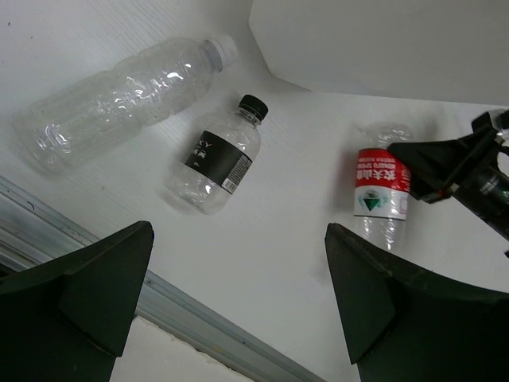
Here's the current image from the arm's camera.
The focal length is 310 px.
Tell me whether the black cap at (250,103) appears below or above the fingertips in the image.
above

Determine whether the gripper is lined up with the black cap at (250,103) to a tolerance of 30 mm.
no

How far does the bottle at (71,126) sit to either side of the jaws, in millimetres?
left by 171 mm

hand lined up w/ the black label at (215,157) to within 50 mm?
no

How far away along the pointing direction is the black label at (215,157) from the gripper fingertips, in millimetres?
145 mm

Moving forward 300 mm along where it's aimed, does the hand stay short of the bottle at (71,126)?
no

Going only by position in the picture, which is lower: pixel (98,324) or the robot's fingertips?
pixel (98,324)

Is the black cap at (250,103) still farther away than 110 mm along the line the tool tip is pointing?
yes

